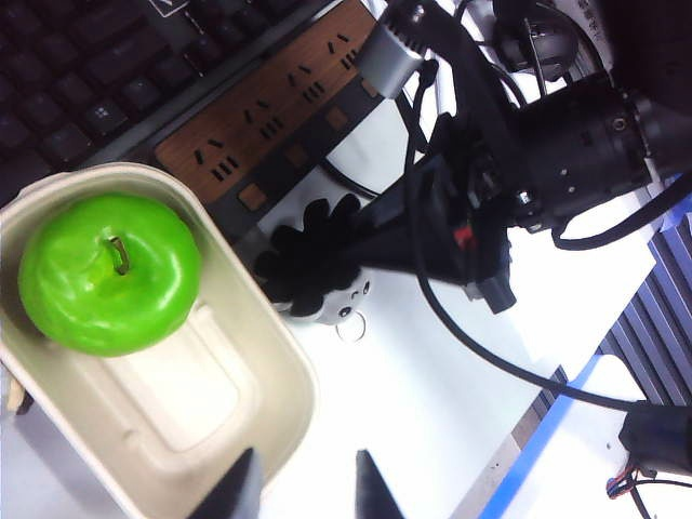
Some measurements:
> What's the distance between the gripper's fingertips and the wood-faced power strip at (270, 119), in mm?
255 mm.
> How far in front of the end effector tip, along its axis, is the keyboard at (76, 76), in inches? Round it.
8 in.
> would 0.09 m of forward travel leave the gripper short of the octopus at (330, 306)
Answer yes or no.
Yes.
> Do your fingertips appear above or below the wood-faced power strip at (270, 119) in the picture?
Below.
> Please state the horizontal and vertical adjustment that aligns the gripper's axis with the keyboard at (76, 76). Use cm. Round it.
13 cm left and 4 cm up.
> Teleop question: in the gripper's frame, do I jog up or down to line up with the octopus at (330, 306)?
Down.
